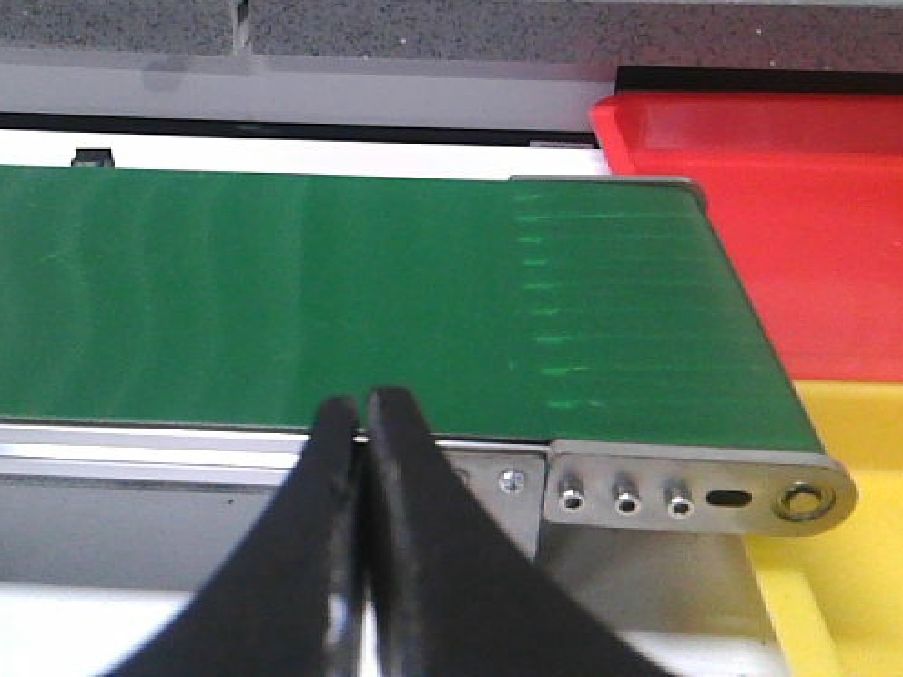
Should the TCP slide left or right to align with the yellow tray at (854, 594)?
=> right
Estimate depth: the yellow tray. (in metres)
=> 0.282
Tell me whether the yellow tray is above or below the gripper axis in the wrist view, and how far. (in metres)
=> 0.137 down
